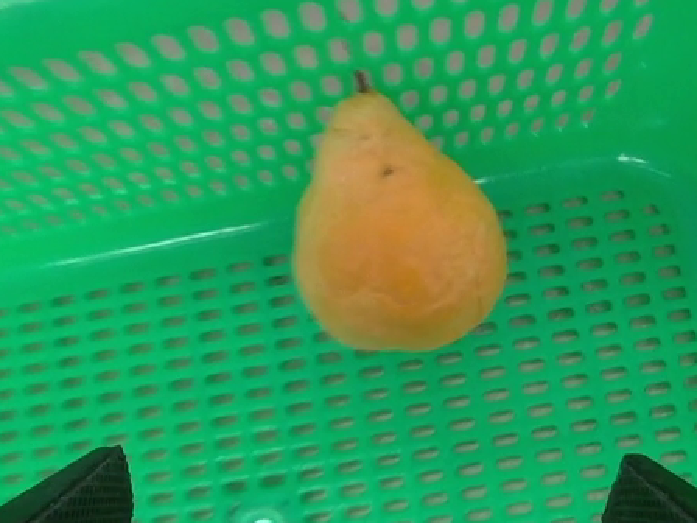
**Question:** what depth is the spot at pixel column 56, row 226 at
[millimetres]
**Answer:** 184 mm

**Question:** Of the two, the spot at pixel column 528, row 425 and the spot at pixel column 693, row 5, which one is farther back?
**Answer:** the spot at pixel column 528, row 425

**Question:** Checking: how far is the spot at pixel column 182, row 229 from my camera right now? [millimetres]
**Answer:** 194 mm

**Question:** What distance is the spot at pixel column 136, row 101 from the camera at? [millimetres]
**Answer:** 138 mm

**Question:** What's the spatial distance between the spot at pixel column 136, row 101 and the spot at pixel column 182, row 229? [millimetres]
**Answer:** 61 mm

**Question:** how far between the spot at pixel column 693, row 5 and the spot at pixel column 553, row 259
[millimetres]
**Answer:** 78 mm

